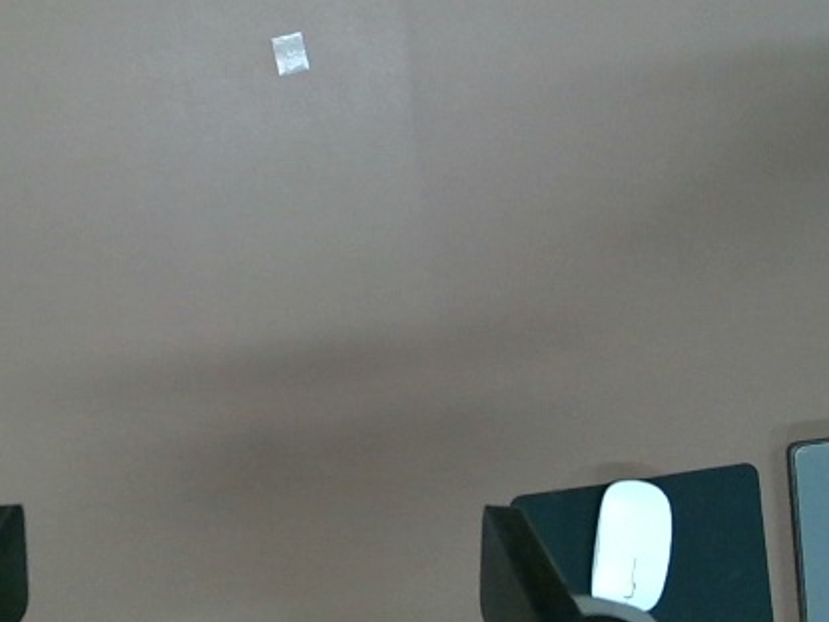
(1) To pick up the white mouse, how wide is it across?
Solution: 6.1 centimetres
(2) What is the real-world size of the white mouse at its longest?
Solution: 10.4 centimetres
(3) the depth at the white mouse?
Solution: 62.4 centimetres
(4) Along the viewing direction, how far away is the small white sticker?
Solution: 60.7 centimetres
